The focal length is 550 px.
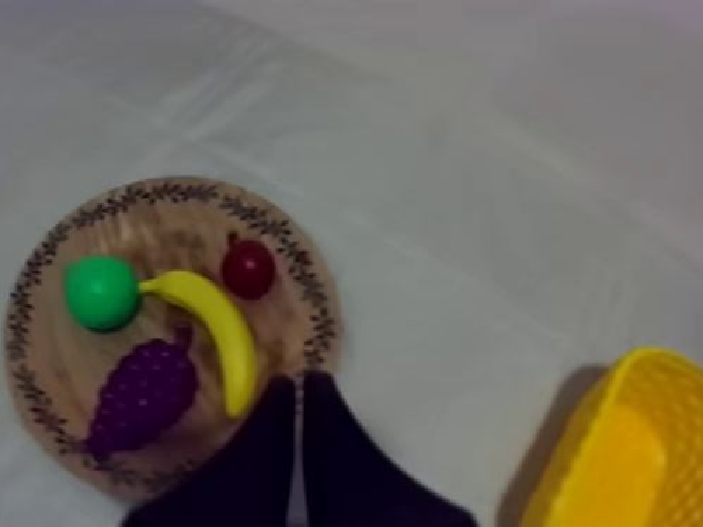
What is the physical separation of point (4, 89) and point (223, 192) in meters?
0.357

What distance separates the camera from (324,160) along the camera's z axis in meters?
0.560

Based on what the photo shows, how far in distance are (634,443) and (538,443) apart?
0.106m

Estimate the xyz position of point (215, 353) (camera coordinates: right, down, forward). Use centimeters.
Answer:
(-11.4, 7.6, 44.6)

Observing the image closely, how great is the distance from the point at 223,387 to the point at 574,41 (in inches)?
18.71

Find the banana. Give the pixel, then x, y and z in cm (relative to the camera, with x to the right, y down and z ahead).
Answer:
(213, 330), at (-11.0, 5.3, 42.5)

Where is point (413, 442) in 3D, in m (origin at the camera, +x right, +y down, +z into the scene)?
(0.052, 0.149, 0.436)

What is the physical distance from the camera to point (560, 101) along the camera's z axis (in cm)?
54.7

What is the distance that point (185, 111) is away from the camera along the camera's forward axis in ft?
1.873

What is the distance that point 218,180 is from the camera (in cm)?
53.2

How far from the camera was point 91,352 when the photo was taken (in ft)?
1.417

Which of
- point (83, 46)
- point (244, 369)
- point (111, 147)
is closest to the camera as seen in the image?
point (244, 369)

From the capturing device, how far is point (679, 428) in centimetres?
44.2

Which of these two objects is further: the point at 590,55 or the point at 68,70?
the point at 68,70

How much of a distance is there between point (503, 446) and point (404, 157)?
31.1 cm

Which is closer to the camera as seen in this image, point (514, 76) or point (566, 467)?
point (566, 467)

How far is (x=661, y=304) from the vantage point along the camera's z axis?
20.97 inches

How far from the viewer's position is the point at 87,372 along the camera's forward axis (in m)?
0.423
